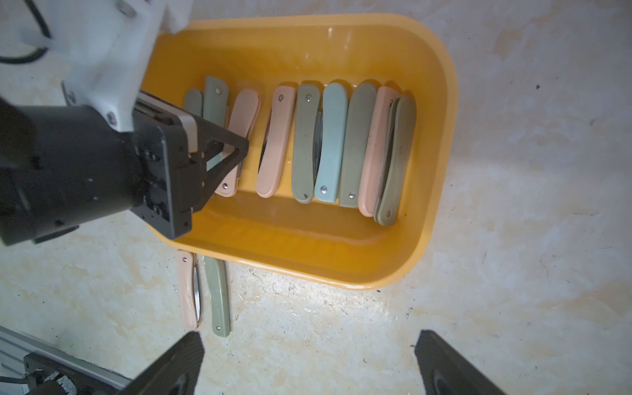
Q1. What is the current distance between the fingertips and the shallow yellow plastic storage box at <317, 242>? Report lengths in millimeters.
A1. 122 mm

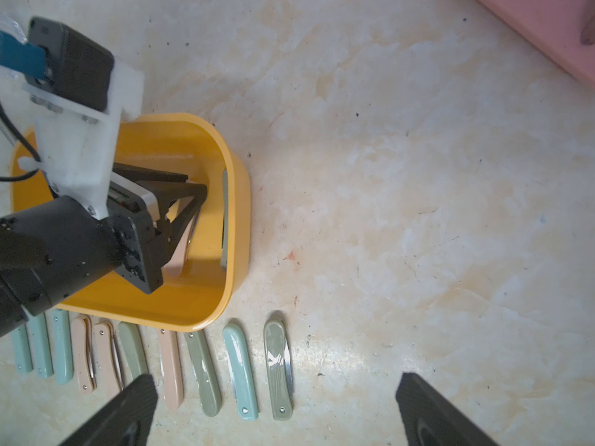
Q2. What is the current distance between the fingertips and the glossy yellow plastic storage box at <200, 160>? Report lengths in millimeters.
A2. 216 mm

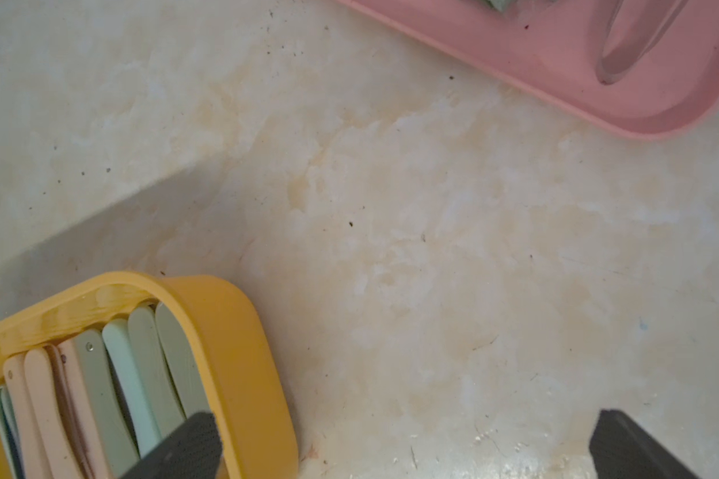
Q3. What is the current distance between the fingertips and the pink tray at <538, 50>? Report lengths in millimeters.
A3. 165 mm

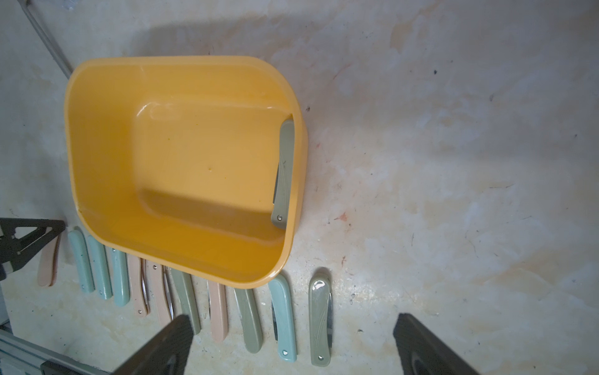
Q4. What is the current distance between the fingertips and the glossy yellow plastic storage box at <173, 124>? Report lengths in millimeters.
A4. 240 mm

